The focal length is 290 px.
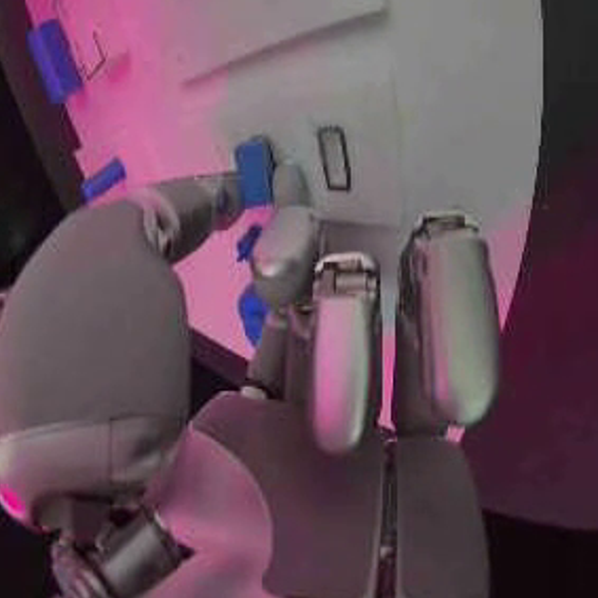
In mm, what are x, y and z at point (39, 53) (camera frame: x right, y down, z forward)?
(-213, -160, 134)

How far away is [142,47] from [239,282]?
0.153 metres

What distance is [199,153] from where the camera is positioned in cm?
14.8

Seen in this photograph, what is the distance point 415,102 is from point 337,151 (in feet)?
0.112

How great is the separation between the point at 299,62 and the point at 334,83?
0.054 feet

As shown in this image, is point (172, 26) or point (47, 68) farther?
point (47, 68)

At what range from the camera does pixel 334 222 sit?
138 mm

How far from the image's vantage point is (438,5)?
0.066 m

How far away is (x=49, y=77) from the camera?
149mm

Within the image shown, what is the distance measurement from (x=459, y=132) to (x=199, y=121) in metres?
0.126

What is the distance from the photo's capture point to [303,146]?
115mm

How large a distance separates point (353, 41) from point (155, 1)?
0.330 ft

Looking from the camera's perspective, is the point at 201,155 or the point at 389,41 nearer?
the point at 389,41

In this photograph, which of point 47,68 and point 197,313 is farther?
point 197,313

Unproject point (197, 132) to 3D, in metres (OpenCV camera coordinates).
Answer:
(-0.055, -0.074, 0.140)

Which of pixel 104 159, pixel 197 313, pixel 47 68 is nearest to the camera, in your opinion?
pixel 47 68

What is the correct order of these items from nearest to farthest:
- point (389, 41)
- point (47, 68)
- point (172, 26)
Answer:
point (389, 41), point (172, 26), point (47, 68)

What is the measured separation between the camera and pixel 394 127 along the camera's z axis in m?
0.094

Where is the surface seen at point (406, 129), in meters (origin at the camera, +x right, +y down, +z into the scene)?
(0.042, -0.047, 0.096)

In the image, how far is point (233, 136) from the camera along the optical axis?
13.0cm

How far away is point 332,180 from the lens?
4.64 inches

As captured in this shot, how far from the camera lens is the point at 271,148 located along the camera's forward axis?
0.402 feet

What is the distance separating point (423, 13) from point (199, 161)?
0.130 metres
